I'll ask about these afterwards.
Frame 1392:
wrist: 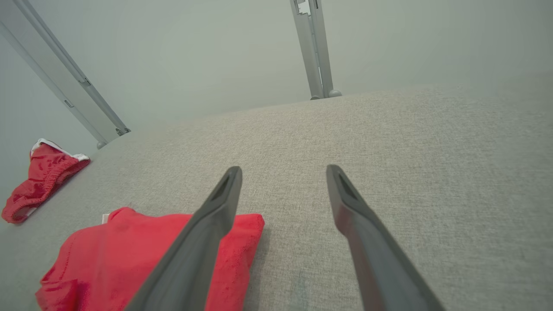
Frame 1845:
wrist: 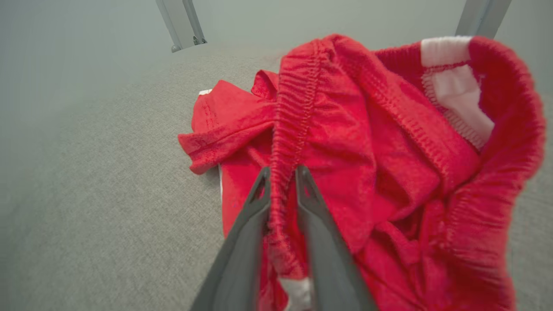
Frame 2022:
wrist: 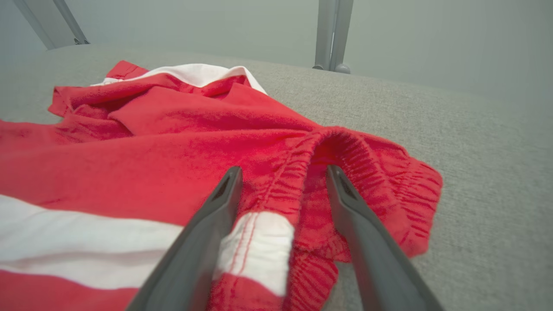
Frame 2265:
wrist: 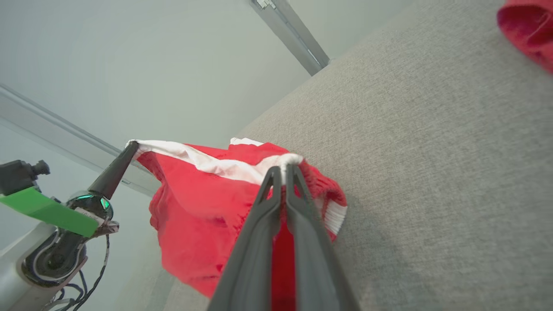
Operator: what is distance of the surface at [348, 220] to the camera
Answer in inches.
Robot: 5.9
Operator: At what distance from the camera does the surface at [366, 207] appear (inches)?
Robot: 5.7
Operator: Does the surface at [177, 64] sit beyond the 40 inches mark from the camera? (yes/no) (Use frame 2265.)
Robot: no
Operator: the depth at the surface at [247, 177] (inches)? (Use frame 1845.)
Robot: 5.8
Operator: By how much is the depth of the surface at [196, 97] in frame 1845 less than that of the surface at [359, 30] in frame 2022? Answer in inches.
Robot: 7.4
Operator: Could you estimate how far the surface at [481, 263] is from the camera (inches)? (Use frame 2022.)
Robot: 3.8
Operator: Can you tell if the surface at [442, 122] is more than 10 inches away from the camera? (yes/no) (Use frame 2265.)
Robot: no
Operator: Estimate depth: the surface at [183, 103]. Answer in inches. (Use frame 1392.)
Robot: 32.7
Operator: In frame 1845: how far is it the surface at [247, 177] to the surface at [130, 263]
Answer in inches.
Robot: 3.7
